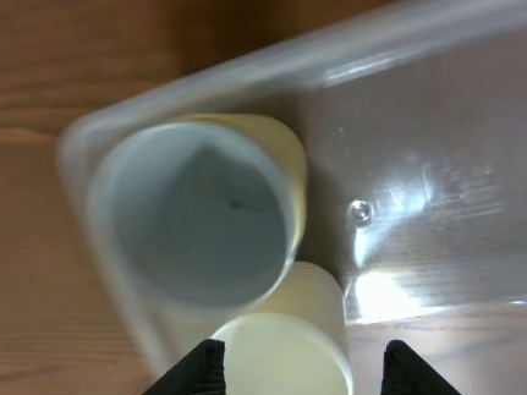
gripper translation to the white cup at [289, 378]: left by 0.2 centimeters, down by 7.5 centimeters and forward by 6.5 centimeters
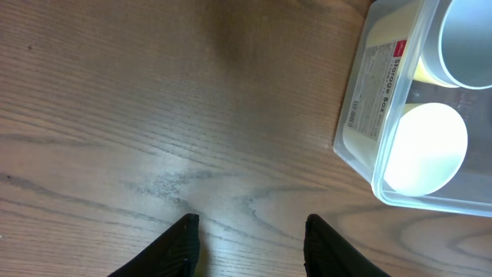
gripper translation to the container at [385, 88]: right by 10.9 centimeters, up by 2.3 centimeters and forward by 12.3 centimeters
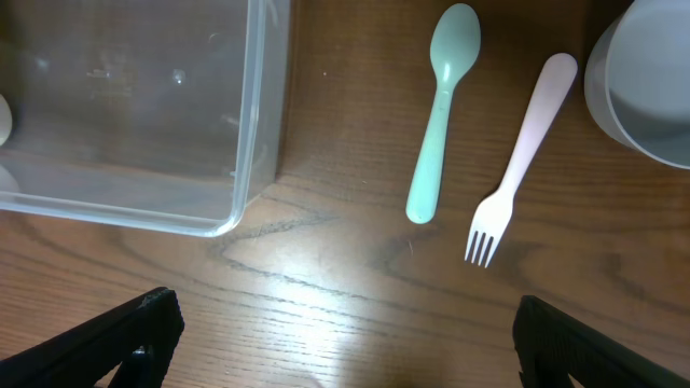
gripper translation to the mint green spoon at [456, 42]: right by 7.8 centimeters, up by 6.6 centimeters and forward by 19.1 centimeters
